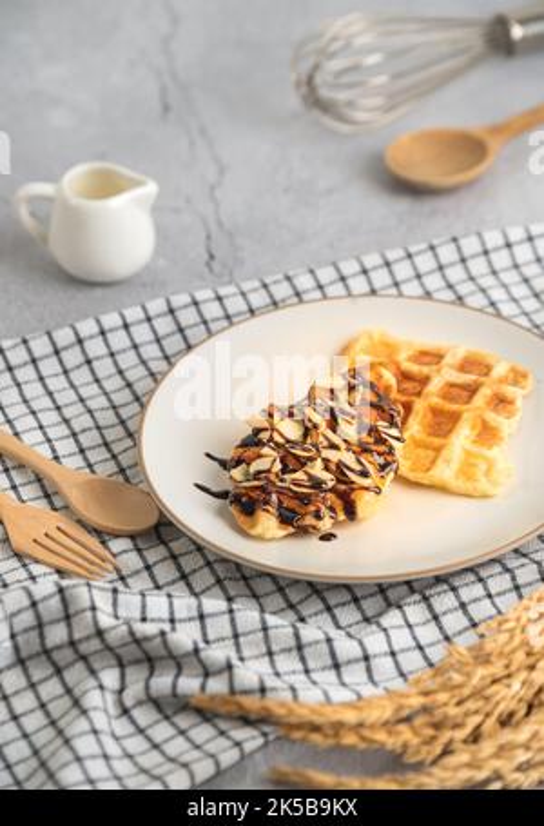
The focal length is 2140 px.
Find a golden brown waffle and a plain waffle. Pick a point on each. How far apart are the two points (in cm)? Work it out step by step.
Golden brown waffle: at (316, 460), depth ≈ 109.7 cm
Plain waffle: at (450, 411), depth ≈ 118.2 cm
Difference in the image plane ≈ 8.0 cm
Depth difference = 118.2 − 109.7 = 8.5 cm
Total distance = √(difference in the image plane² + depth difference²) = √(8.0² + 8.5²) = 11.7 cm
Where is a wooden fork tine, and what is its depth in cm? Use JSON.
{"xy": [60, 561], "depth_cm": 111.7}
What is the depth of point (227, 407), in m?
1.20
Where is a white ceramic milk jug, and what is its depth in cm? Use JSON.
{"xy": [95, 220], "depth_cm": 132.8}
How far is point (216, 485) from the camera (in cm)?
114.1
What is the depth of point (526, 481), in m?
1.14
